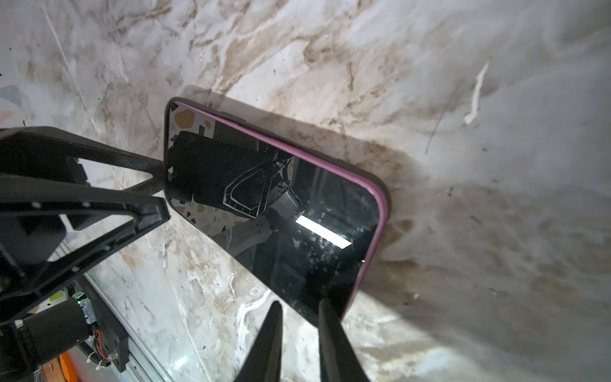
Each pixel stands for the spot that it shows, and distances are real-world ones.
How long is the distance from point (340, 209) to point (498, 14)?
0.255 feet

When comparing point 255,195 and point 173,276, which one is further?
point 173,276

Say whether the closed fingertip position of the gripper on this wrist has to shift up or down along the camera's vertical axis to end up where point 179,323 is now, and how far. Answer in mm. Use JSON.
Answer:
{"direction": "down", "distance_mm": 72}

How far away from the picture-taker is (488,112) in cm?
7.2

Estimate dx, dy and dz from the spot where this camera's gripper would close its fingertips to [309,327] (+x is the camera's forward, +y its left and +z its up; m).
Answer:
(0.032, -0.006, -0.025)

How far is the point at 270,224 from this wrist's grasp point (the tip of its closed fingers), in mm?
40

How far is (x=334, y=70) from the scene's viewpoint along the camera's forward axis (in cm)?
9.4

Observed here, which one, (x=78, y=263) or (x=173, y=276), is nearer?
(x=78, y=263)

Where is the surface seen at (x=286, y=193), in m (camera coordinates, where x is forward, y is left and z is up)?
(0.102, 0.007, -0.002)

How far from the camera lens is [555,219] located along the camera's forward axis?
68 millimetres

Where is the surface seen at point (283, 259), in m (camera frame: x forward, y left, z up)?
(0.110, 0.009, -0.034)

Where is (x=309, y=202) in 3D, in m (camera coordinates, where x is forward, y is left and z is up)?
(0.096, -0.003, -0.006)

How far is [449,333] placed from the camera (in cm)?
8.9

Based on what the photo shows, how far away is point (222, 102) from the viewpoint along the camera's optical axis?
0.431ft

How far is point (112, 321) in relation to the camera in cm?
29.4

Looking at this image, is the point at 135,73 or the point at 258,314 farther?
the point at 135,73

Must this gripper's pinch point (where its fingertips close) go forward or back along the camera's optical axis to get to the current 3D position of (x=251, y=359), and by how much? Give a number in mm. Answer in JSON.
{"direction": "back", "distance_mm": 31}

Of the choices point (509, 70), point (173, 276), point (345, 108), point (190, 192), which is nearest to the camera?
point (509, 70)

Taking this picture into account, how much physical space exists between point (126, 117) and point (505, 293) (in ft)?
0.906

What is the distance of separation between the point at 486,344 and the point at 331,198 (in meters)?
0.080

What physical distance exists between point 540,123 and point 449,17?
43 millimetres

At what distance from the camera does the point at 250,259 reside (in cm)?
12.3

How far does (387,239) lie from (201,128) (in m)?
0.116

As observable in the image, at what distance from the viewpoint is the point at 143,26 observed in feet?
0.521

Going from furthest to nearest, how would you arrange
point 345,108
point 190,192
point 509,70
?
point 190,192 > point 345,108 > point 509,70

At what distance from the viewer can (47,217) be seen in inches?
5.07
